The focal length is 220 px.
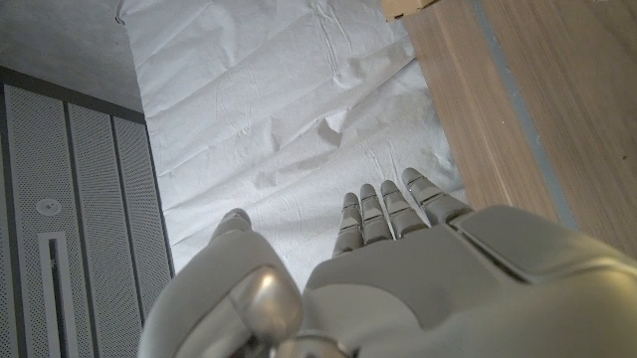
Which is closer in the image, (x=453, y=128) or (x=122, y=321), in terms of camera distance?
(x=453, y=128)

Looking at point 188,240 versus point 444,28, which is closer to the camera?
point 444,28

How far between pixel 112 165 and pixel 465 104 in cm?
166.0

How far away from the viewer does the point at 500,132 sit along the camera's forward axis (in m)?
0.289

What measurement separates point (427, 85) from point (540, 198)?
34.7cm

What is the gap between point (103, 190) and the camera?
1.166 meters

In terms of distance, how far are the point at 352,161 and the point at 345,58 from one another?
252mm

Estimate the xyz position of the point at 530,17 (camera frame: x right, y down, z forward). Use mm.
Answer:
(180, -135, 187)

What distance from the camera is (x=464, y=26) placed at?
292 mm

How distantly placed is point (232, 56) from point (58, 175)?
106.2 centimetres

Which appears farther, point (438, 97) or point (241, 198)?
point (241, 198)

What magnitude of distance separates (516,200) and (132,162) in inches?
69.27

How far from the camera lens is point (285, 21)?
0.624 metres

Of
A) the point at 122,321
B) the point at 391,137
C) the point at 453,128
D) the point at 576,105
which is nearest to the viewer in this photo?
the point at 576,105

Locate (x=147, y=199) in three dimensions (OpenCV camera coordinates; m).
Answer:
(-1.059, 0.051, 1.358)

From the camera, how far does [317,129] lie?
0.568 m

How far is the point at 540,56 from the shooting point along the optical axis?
0.190 m

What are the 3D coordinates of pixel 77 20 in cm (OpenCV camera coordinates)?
(-99.8, -64.4, 90.7)

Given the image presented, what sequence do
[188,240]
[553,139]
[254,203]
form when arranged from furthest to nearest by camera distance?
[188,240] → [254,203] → [553,139]

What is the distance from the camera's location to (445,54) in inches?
14.66

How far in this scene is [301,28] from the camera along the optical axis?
0.602m

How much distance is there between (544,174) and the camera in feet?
0.762

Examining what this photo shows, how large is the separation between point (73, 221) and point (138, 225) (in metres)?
0.271
